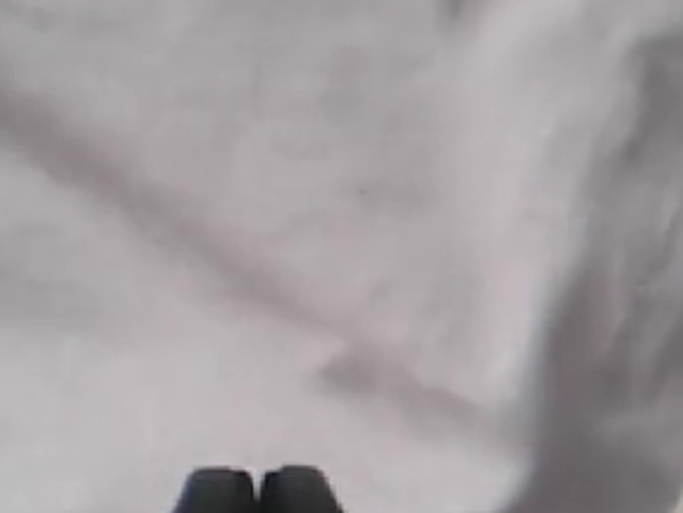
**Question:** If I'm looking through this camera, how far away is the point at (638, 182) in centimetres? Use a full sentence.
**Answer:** From the lens, the point at (638, 182) is about 21.9 centimeters away.

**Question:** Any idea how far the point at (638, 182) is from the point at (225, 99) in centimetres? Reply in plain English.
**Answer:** Straight-line distance, the point at (638, 182) to the point at (225, 99): 8.0 centimeters.

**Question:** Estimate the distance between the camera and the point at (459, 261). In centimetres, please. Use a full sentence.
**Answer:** In this image, the depth of the point at (459, 261) is roughly 20.7 centimeters.

